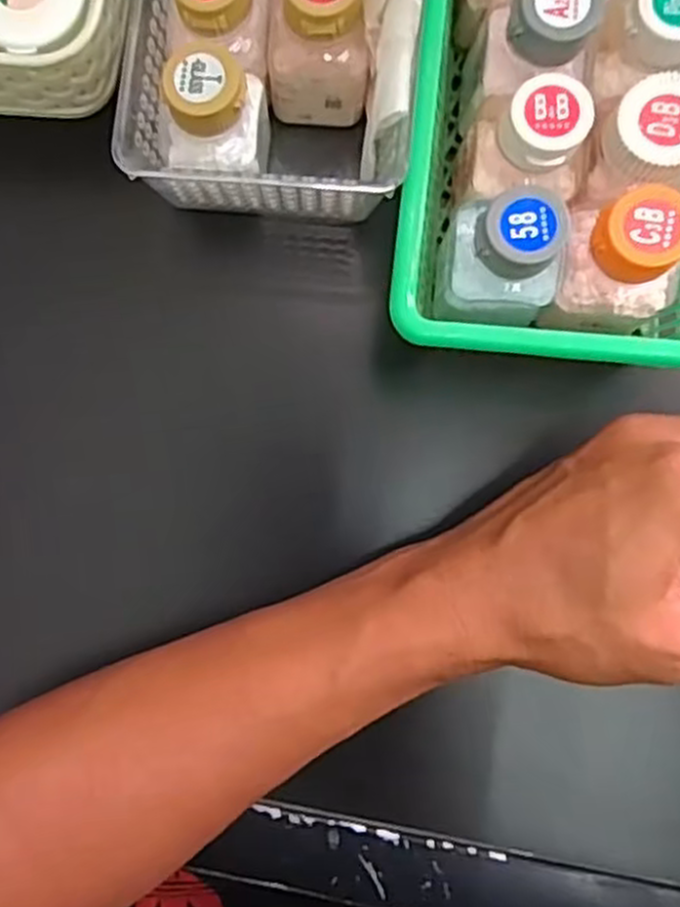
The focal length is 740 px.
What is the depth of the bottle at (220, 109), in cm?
30.6
